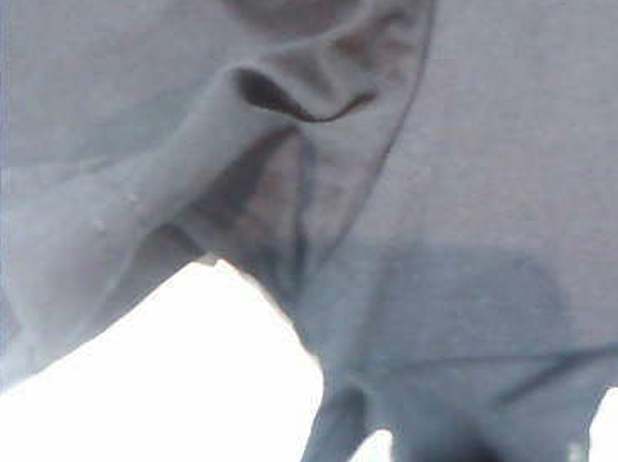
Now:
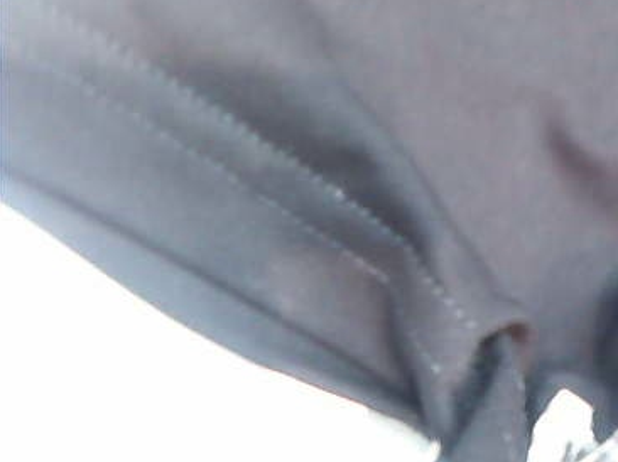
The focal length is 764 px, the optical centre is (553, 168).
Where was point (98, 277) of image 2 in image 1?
out of view
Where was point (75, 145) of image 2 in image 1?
out of view
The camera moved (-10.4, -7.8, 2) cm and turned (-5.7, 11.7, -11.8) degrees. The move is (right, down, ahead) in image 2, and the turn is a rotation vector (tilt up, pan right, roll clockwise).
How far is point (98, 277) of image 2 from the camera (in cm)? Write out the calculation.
Same point in image 1: out of view, so can't triangulate
Depth by eye ≈ 10.1 cm
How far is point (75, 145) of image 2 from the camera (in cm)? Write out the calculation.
Same point in image 1: out of view, so can't triangulate
Depth by eye ≈ 10.4 cm
